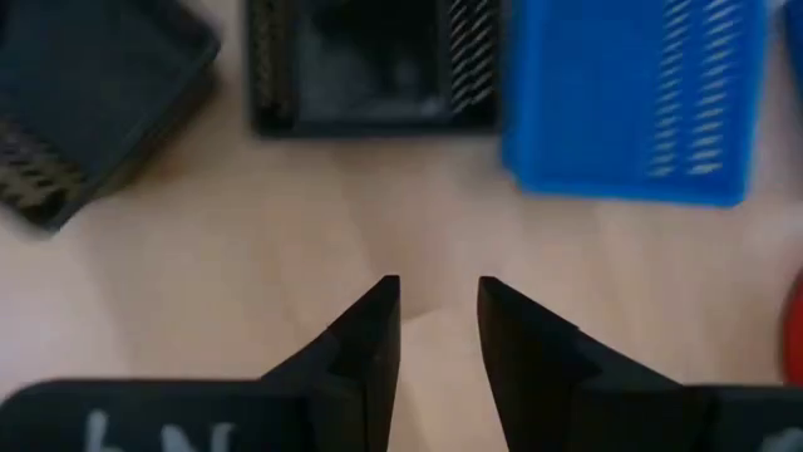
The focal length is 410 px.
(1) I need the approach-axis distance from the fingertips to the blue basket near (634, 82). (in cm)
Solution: around 17.1 cm
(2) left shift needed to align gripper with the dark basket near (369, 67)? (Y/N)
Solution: Y
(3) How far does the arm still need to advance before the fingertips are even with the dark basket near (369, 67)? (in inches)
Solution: around 5.9 in
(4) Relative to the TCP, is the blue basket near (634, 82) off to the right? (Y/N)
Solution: Y
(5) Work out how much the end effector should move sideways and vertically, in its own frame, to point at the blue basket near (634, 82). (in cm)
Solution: 13.4 cm to the right; 5.2 cm up
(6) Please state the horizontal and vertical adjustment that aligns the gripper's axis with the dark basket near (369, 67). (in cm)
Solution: 2.9 cm to the left; 6.0 cm up
